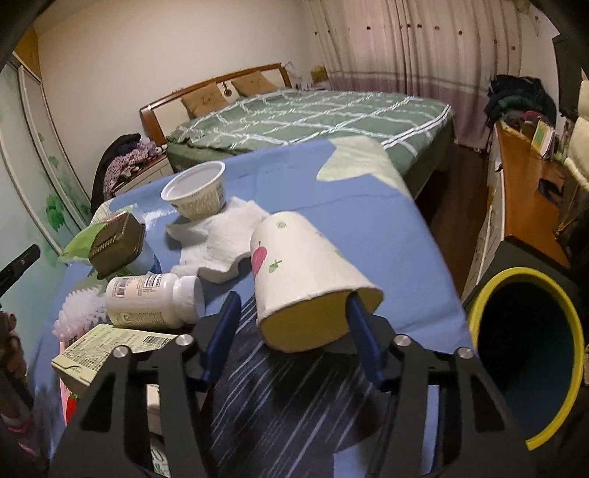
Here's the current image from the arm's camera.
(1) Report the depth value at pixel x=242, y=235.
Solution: Roughly 8.7 in.
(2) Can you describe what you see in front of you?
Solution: A bedroom with a blue-covered table holding a white cup on its side, a white bottle, a box and other small items, with a made bed behind it and a dark bin with a yellow rim to the right.
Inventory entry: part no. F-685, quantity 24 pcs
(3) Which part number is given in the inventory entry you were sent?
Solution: F-685
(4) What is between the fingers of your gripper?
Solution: A white cup with a fruit print, lying on its side
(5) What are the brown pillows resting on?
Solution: On the bed
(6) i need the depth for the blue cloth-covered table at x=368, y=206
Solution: Roughly 9.4 in.
